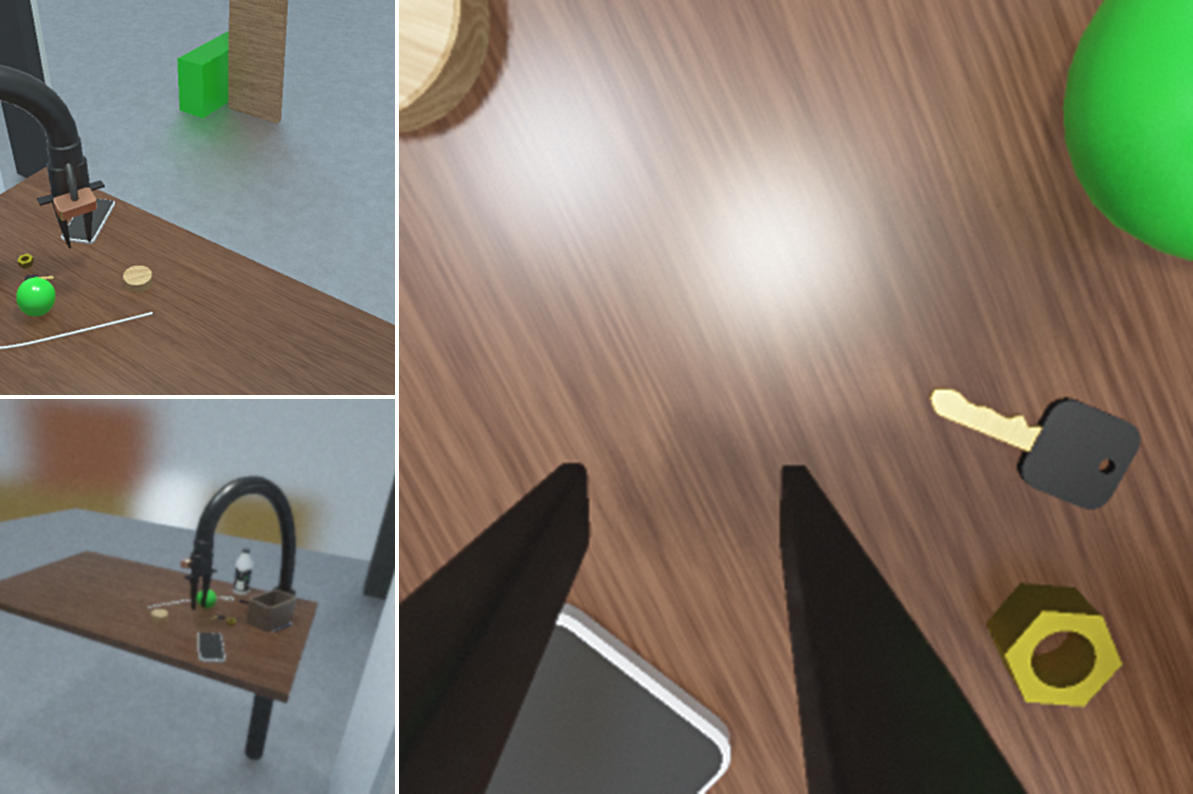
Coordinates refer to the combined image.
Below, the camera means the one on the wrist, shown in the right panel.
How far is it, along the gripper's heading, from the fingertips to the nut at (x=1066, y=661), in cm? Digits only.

5.1

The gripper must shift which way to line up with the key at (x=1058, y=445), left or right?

right

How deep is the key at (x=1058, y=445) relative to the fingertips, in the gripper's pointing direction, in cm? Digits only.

5.5

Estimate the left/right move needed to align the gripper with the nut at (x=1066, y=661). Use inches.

3.8 right

